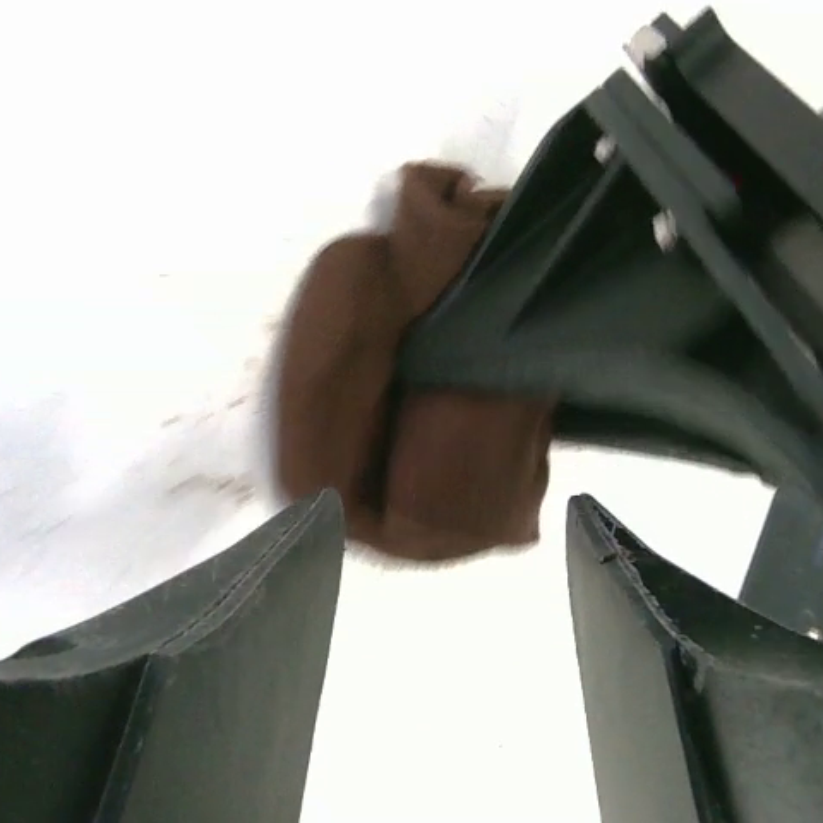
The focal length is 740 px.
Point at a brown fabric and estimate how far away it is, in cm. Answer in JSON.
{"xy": [429, 455], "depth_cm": 18.1}
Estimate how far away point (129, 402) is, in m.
0.164
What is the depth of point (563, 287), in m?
0.161
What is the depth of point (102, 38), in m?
0.151
